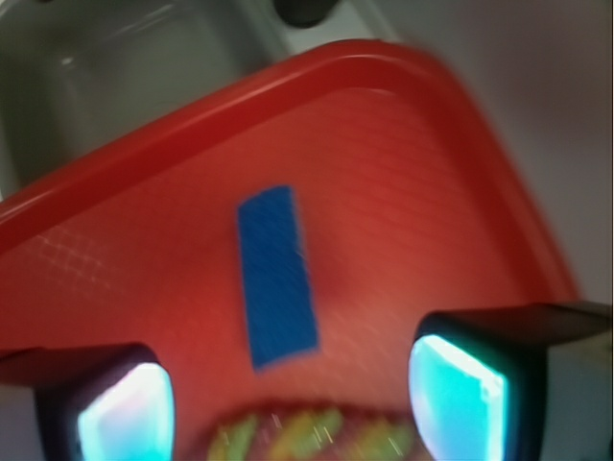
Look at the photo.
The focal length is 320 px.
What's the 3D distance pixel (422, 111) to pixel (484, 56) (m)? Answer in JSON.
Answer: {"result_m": 0.062}
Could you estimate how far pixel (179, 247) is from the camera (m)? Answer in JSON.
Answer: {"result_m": 0.152}
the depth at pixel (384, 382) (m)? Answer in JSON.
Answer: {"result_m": 0.142}
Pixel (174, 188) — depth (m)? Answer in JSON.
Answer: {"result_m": 0.156}
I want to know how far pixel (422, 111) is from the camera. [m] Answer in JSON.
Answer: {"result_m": 0.160}
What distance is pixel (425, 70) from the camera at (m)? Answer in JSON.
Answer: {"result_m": 0.155}
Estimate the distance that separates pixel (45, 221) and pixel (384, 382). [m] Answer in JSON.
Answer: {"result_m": 0.182}
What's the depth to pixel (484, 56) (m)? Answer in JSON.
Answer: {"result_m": 0.174}
